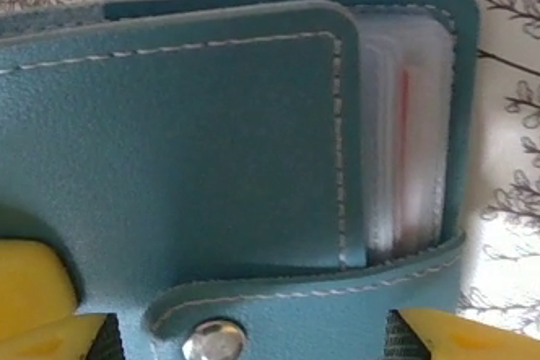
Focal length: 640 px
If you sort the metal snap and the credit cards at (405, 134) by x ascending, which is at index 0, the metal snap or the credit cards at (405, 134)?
the metal snap
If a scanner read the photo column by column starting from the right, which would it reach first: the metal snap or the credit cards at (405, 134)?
the credit cards
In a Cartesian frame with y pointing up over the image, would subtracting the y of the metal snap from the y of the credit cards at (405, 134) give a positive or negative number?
positive
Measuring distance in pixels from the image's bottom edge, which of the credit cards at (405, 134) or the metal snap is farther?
the credit cards
